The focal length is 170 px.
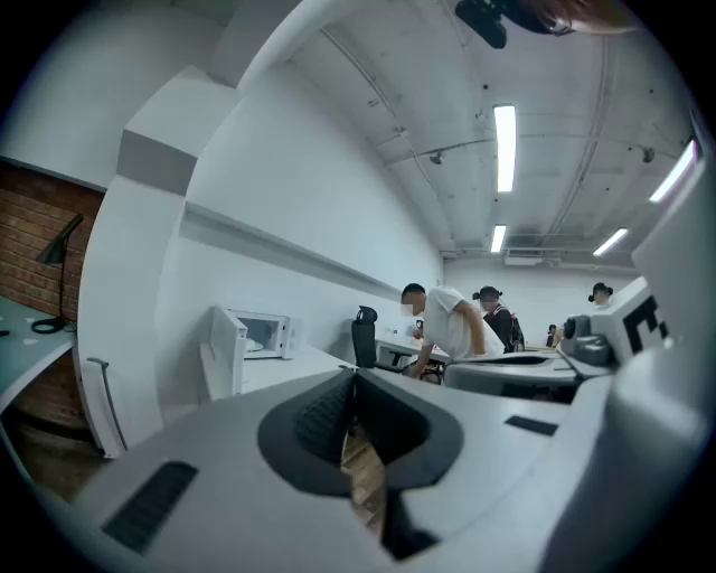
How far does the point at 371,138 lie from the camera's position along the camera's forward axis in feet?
5.28

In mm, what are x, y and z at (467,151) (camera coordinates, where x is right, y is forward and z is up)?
(1410, 1607, 1730)

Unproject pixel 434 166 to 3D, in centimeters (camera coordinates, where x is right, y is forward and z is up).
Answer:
(109.1, 198.1, 169.6)

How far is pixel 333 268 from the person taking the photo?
5.018 ft

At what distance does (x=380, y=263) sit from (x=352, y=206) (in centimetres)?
69.5

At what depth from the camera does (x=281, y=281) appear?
44.85 inches

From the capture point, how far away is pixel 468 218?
114.08 inches

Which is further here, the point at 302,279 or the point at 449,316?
the point at 302,279

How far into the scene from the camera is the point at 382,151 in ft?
5.84

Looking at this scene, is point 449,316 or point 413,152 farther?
point 413,152

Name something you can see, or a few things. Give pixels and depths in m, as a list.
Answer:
- microwave (254, 336): 0.948 m

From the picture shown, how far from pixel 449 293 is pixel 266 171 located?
1373 millimetres

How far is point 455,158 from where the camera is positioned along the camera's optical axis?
1.76m

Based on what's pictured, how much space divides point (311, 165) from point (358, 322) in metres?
1.35

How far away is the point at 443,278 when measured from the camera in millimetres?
4517

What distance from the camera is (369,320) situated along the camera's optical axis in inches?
63.42

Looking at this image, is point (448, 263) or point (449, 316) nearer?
point (449, 316)

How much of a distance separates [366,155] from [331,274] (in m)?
1.42
